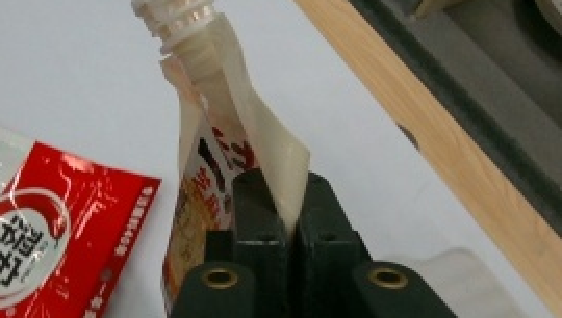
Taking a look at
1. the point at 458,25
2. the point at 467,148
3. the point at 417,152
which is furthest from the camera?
the point at 458,25

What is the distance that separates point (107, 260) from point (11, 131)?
12.7 centimetres

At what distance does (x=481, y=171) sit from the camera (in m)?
0.463

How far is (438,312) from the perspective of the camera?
0.065 meters

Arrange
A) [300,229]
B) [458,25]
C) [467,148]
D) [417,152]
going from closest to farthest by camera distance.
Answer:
[300,229] < [417,152] < [467,148] < [458,25]

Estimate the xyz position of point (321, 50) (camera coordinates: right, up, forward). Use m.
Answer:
(0.039, 0.107, 0.459)

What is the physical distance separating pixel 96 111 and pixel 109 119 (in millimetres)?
12

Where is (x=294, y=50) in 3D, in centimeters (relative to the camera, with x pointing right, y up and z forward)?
(1.2, 10.5, 44.8)

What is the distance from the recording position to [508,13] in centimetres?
174.7

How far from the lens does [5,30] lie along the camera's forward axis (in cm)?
36.4

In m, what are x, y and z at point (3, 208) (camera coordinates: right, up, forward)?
(-0.189, -0.034, 0.287)

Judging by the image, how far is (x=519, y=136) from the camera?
141.7cm

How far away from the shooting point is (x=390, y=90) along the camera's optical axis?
19.21 inches

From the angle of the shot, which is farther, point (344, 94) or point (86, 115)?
point (344, 94)

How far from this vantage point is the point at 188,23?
0.092m

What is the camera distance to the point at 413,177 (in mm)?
408

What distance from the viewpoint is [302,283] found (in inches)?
3.21

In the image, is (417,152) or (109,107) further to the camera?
(417,152)

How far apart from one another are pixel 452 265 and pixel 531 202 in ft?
3.813

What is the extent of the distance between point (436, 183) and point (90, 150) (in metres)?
0.293

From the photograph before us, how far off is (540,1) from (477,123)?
62.3 cm

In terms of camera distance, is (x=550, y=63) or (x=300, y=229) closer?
(x=300, y=229)

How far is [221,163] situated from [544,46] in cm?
186.9
